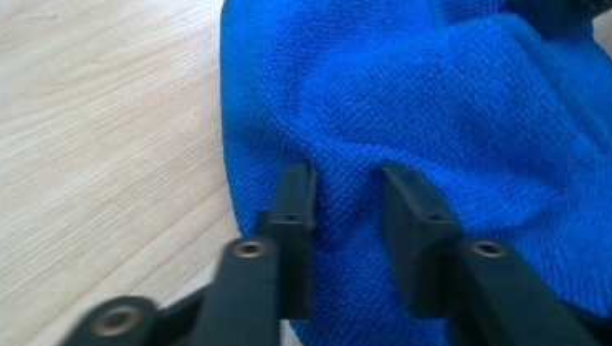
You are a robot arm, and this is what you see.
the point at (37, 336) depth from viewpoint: 4.5 inches
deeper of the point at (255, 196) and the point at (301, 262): the point at (255, 196)
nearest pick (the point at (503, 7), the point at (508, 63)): the point at (508, 63)
